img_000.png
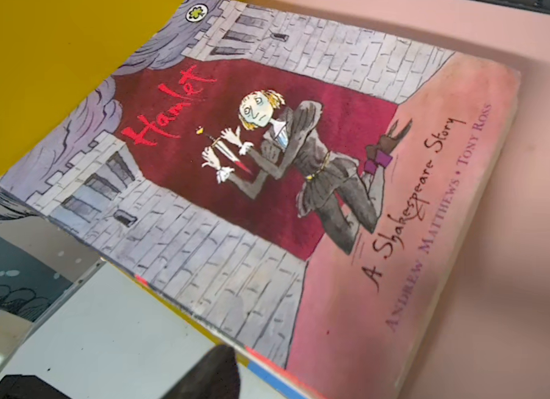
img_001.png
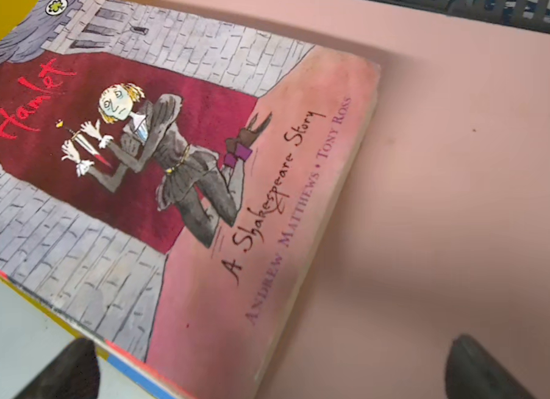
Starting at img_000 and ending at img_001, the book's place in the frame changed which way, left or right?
Left.
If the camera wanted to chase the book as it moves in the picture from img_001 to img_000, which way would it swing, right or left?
Right.
